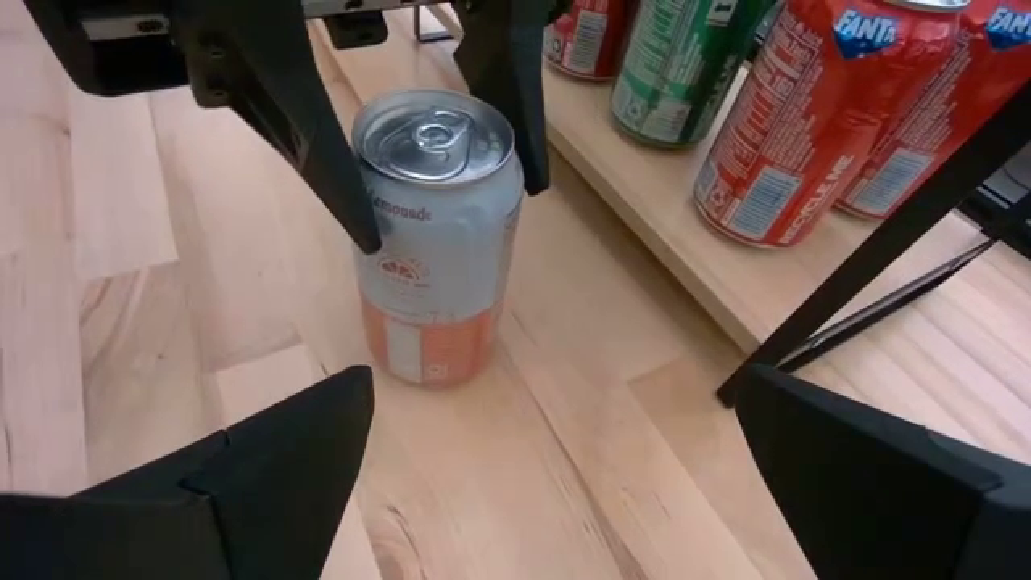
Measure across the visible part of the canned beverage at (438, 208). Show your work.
True size ≈ 12.5 cm
Opposite edges: (437, 90), (441, 385)
Size in the image = sqrt((441 - 437)^2 + (385 - 90)^2) = 295 px
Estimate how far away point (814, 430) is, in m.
0.083
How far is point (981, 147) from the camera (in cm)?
14.0
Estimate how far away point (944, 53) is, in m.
0.195
